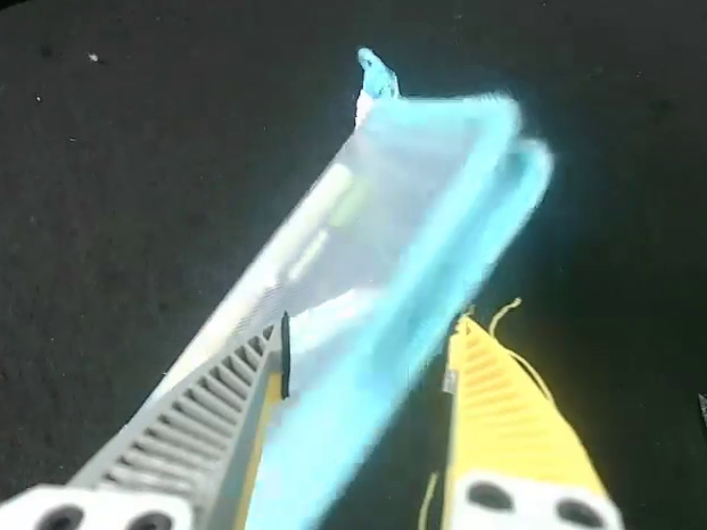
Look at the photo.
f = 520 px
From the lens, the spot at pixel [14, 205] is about 0.310 m away.
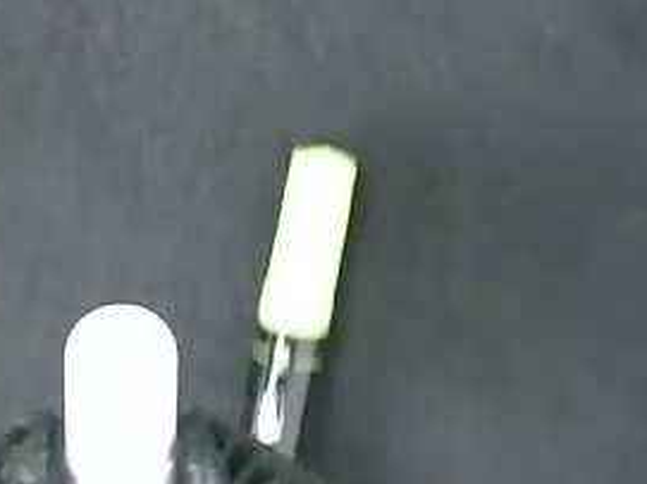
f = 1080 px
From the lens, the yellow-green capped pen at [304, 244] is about 0.161 m away.
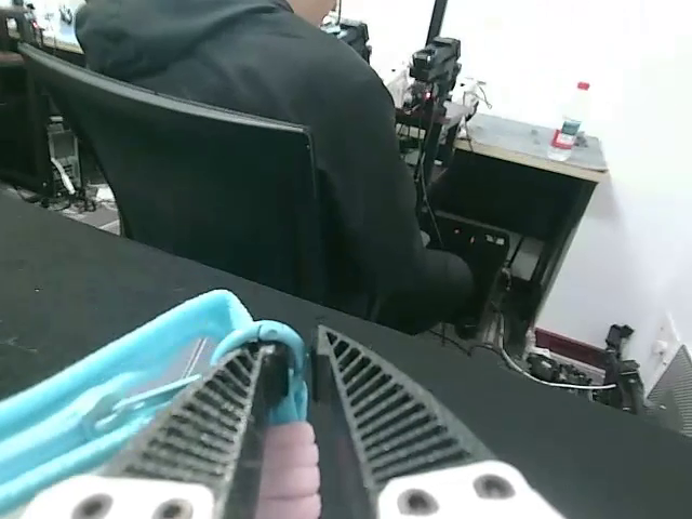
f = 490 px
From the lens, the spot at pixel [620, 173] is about 1.503 m away.
